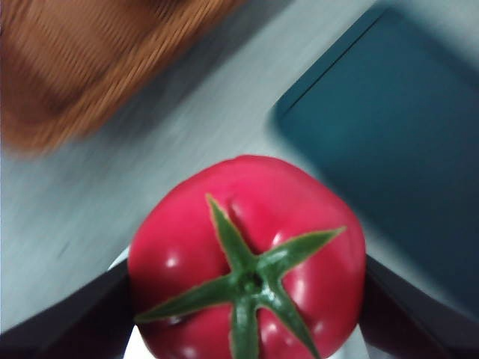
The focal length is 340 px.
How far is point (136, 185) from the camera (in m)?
0.282
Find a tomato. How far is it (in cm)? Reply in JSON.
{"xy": [247, 261], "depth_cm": 8.4}
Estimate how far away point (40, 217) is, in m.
0.283
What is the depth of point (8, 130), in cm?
23.7
